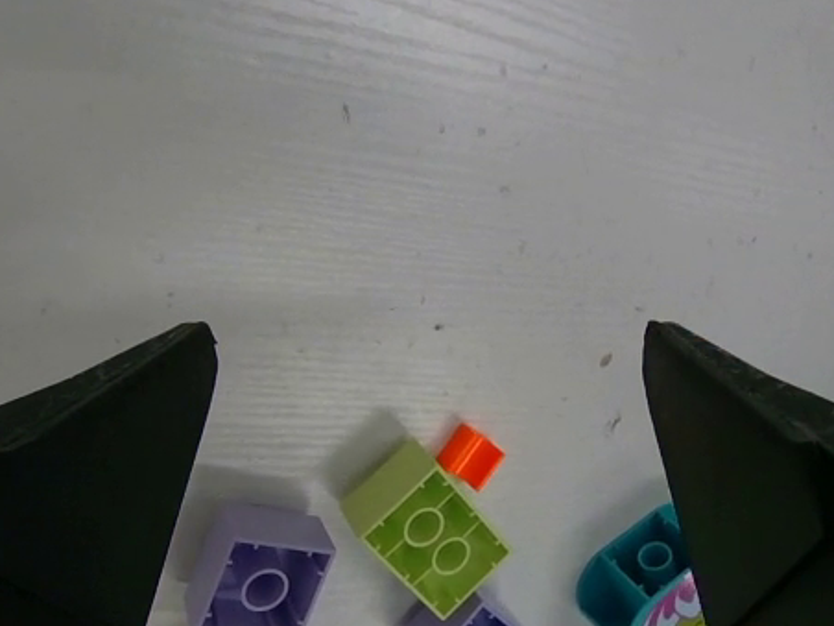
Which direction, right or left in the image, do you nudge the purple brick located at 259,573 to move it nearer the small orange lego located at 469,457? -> Right
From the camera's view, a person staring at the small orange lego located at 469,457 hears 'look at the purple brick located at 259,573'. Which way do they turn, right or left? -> Left
